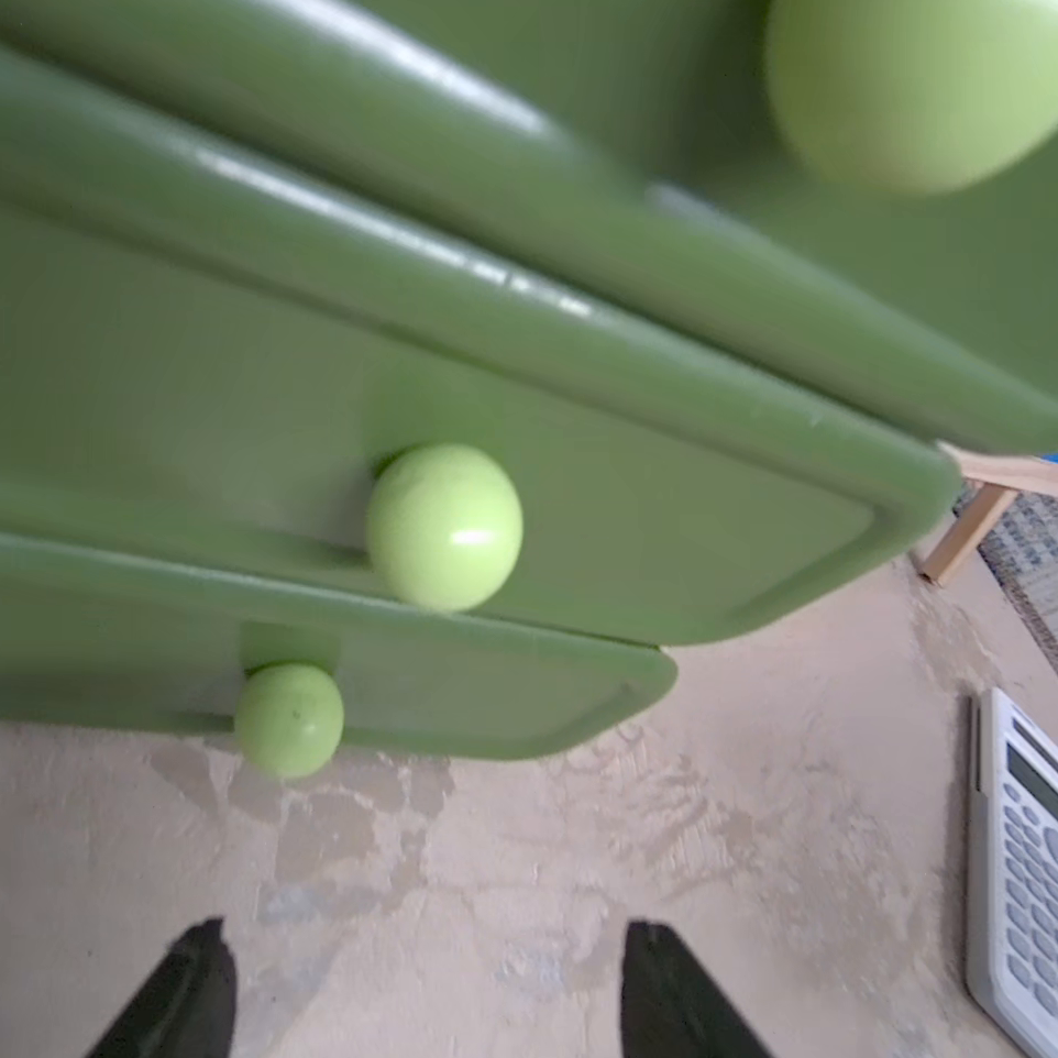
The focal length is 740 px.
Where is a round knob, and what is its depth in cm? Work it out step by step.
Position in the image: (442, 513)
Opposite edges: (444, 444), (444, 610)
Apparent size = 610 − 444 = 166 px
Physical size ≈ 2.2 cm
Depth = focal length × physical size / apparent size = 740 × 2.2 / 166 = 9.8 cm
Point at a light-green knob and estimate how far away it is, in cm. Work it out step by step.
Position in the image: (288, 714)
Opposite edges: (234, 721), (343, 721)
Apparent size = 343 − 234 = 109 px
Physical size ≈ 2.2 cm
Depth = focal length × physical size / apparent size = 740 × 2.2 / 109 = 14.9 cm
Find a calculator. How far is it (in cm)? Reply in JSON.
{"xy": [1044, 921], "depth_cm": 30.2}
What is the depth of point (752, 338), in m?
0.091
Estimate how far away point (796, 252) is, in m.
0.082
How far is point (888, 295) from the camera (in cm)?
8.8
